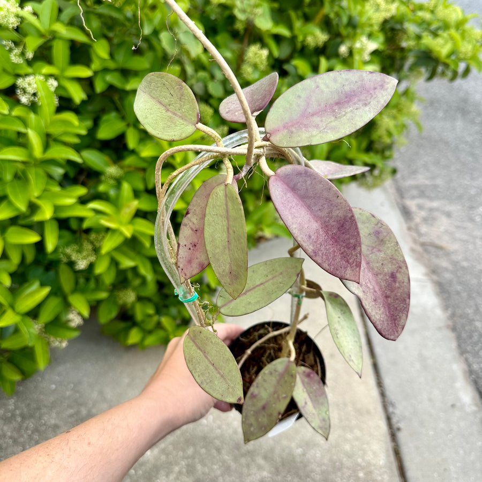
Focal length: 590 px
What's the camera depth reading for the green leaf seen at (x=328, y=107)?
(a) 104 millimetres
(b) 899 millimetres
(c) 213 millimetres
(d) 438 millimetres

d

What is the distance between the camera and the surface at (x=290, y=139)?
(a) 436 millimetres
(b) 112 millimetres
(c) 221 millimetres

a

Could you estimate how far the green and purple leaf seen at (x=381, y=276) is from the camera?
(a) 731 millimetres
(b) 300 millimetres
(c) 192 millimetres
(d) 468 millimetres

d

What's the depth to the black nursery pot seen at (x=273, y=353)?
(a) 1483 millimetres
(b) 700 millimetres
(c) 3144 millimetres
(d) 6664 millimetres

b

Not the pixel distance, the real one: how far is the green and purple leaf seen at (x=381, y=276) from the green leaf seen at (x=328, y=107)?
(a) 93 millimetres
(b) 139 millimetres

b

